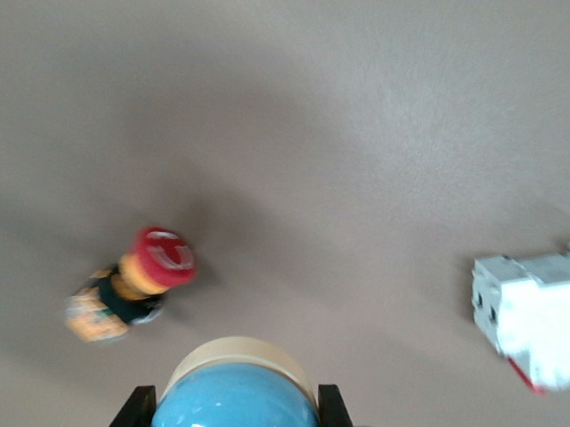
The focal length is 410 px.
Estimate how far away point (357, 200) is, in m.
0.229
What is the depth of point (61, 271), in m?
0.260
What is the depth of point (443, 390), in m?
0.268
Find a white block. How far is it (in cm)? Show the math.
Pixel: (545, 314)
Opposite edges: (531, 257), (550, 390)
Size in pixels = sqrt((550 - 531)^2 + (390 - 257)^2) = 134 px
True size: about 7.3 cm
Distance = focal length * true size / size in pixels = 410 * 7.3 / 134 = 22.3 cm
